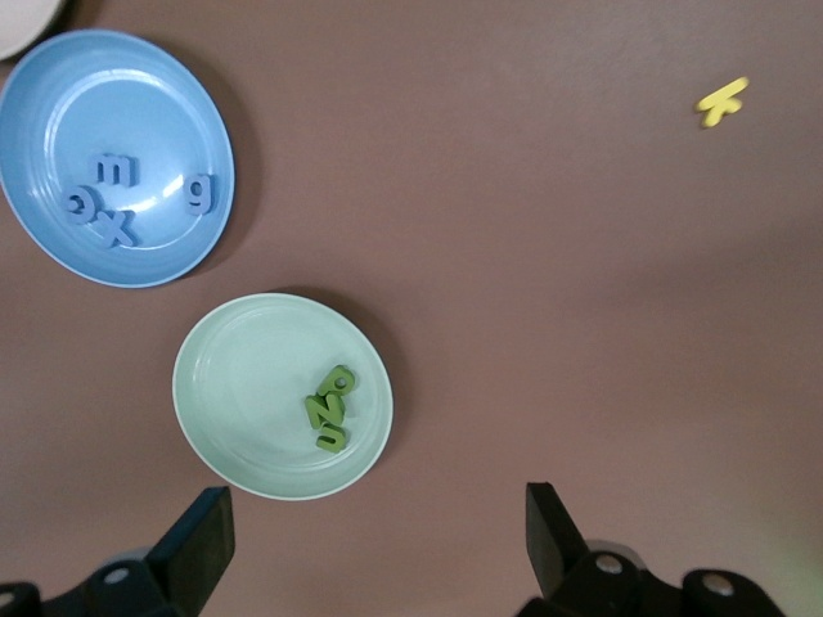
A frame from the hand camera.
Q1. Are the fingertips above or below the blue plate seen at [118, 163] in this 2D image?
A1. Below.

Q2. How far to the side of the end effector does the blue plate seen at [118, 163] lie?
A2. Left by 23.3 cm.

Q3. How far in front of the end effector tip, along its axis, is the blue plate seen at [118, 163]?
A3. Around 26.9 cm.

